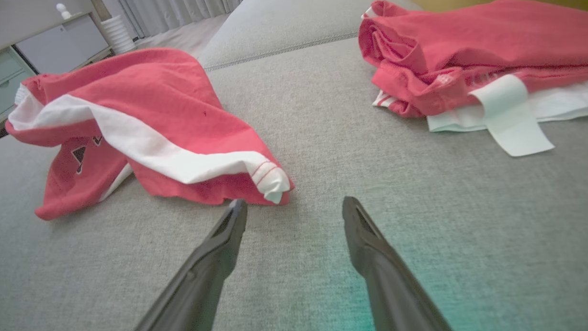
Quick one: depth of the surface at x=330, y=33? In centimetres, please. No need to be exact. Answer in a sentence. Measured from the camera, the surface at x=330, y=33 is 50 cm away.
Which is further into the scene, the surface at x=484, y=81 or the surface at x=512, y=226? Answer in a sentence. Between the surface at x=512, y=226 and the surface at x=484, y=81, the one that lies farther from the camera is the surface at x=484, y=81.
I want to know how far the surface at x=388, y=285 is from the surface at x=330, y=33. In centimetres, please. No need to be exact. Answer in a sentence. The Euclidean distance from the surface at x=388, y=285 to the surface at x=330, y=33 measures 53 cm.
